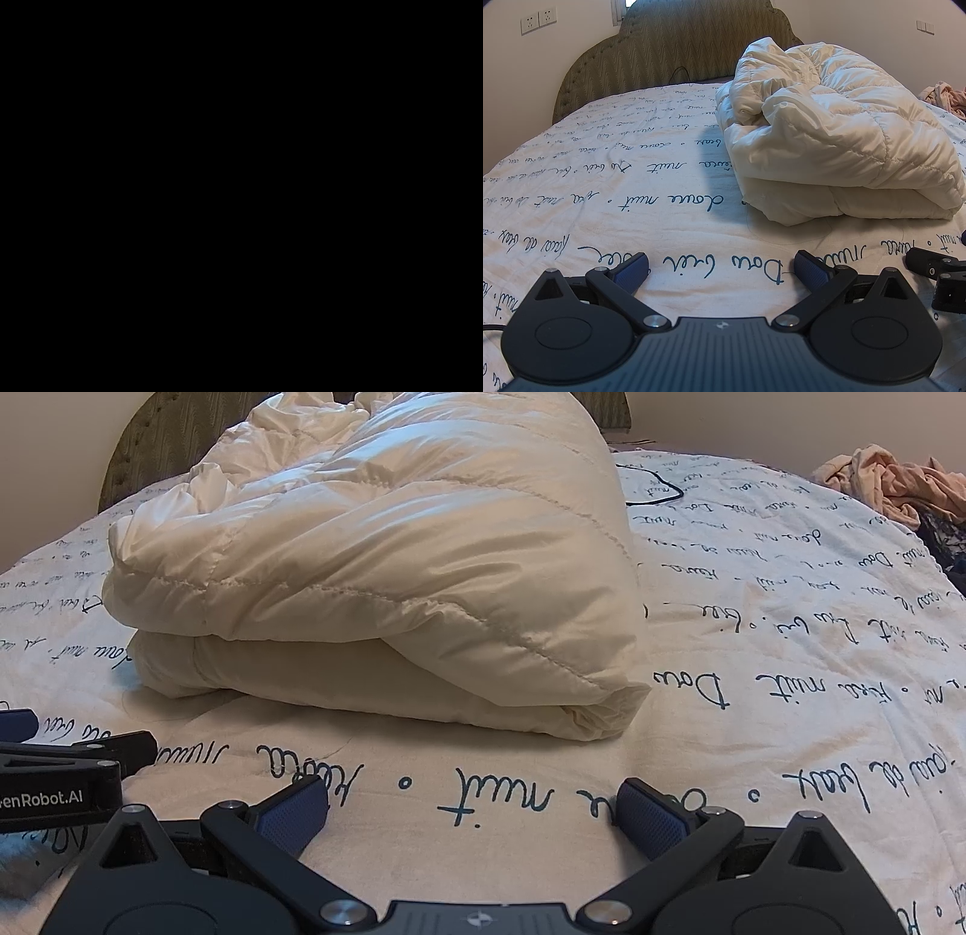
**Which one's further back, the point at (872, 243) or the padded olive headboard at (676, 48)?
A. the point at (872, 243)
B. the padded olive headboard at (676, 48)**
B

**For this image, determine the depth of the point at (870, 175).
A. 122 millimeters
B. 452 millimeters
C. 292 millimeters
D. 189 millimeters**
A

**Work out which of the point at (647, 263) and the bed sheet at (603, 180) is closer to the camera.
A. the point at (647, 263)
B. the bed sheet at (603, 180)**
A

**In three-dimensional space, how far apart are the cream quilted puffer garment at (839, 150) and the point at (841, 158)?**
5 millimeters

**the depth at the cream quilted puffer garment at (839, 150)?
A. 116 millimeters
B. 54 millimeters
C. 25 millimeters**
A

